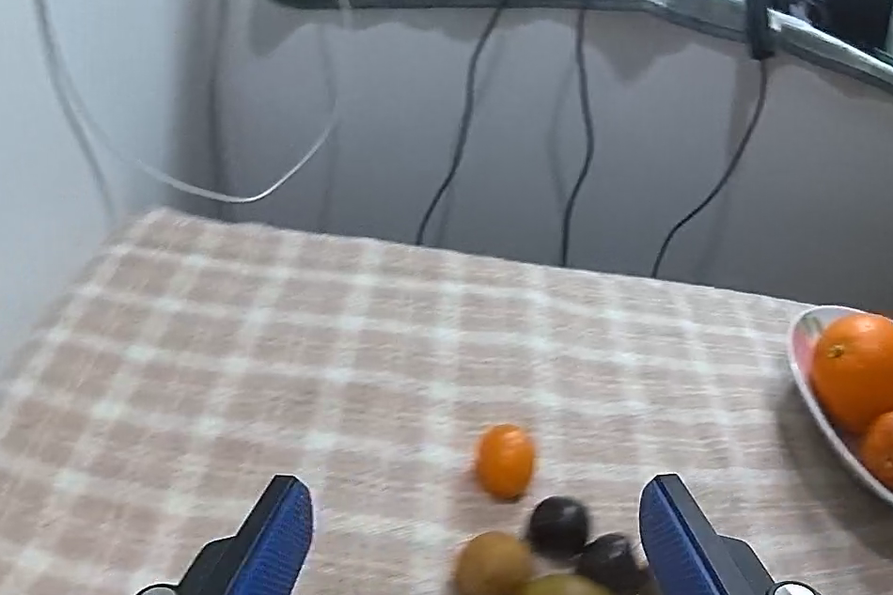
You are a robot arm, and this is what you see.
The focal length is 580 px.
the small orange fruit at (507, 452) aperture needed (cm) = 2.2
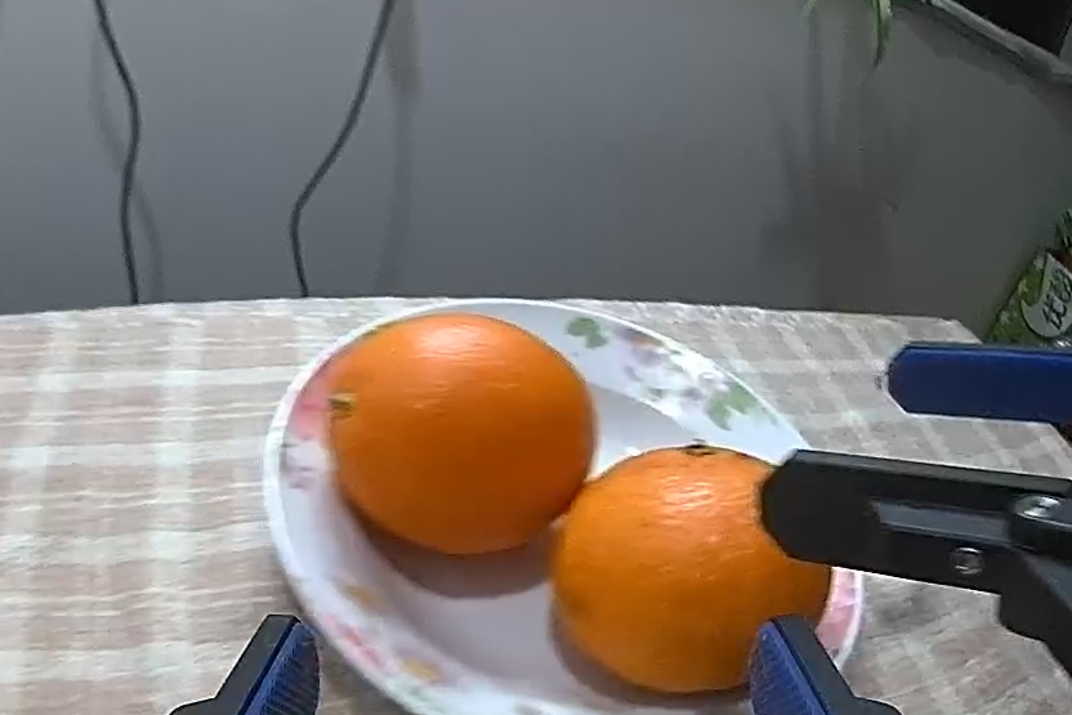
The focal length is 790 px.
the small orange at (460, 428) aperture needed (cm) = 7.0
